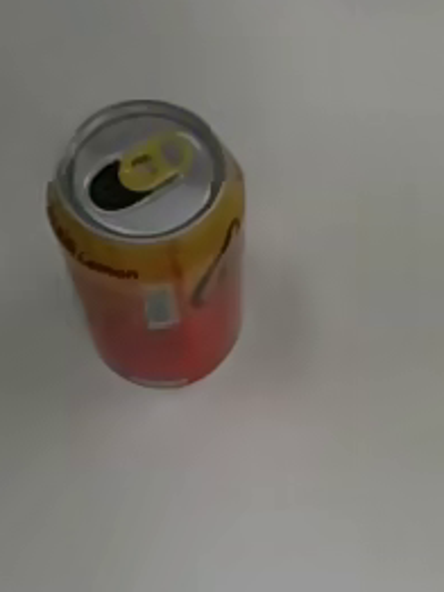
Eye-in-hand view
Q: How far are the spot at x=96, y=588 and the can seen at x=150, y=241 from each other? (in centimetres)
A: approximately 14.7 cm
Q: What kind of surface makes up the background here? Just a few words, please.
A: A plain, pale grey surface
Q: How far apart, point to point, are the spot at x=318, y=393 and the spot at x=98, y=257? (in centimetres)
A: approximately 13.6 cm
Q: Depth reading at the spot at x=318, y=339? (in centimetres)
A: approximately 39.5 cm
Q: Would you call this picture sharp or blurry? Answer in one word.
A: Blurry
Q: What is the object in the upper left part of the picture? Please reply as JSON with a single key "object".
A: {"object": "opened drink can"}
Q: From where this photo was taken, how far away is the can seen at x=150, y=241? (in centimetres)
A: approximately 28.0 cm
